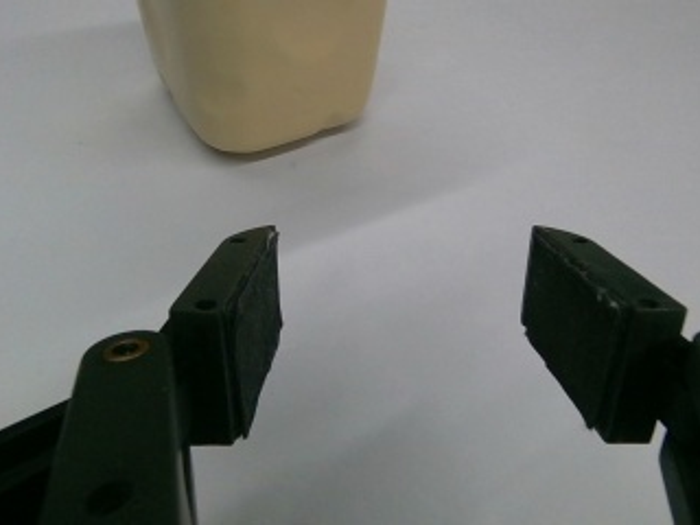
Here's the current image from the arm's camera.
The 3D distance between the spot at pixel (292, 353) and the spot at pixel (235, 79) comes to 99 millimetres.
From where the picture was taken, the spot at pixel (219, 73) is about 169 millimetres away.
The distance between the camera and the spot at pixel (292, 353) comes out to 157 millimetres.
